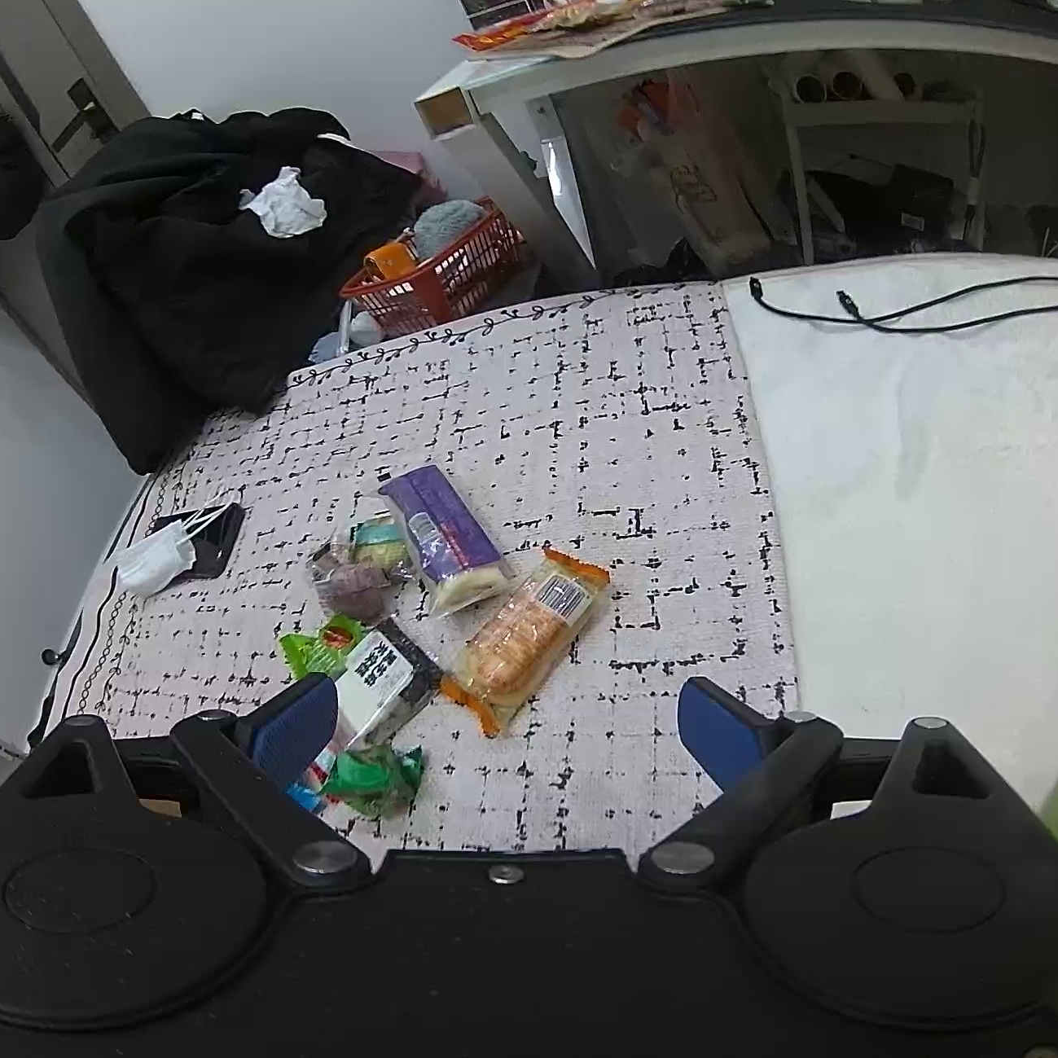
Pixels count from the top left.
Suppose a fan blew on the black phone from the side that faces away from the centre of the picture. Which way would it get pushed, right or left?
Right
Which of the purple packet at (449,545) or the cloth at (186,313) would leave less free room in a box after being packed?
The cloth
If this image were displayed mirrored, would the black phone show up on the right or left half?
Right
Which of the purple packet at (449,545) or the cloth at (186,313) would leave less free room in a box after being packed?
The cloth
